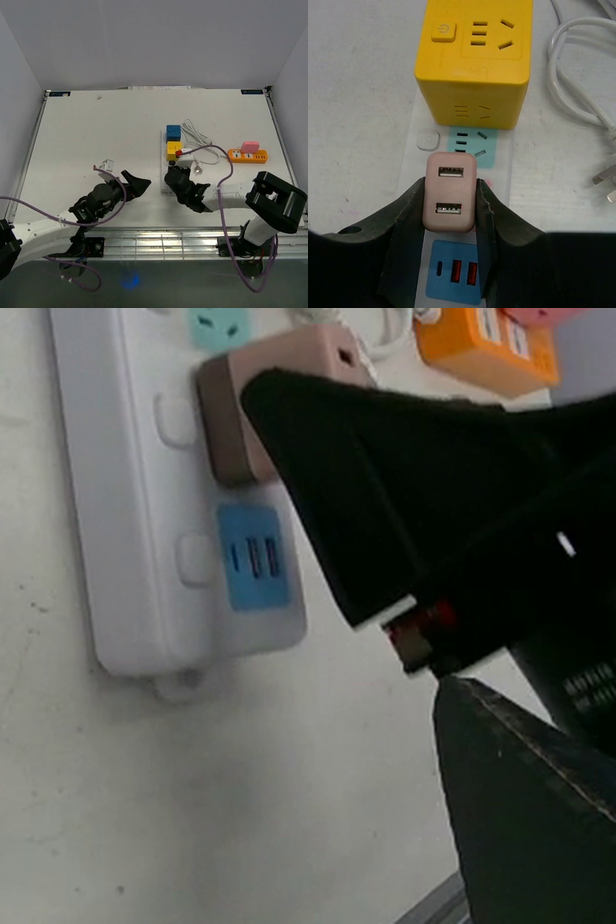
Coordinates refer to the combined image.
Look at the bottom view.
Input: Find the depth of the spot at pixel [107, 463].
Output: Approximately 24.3 cm.
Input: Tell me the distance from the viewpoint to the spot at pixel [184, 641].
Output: Approximately 25.1 cm.
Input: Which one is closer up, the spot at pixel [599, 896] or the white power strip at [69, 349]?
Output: The spot at pixel [599, 896].
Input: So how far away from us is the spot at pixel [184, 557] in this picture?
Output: Approximately 25.1 cm.
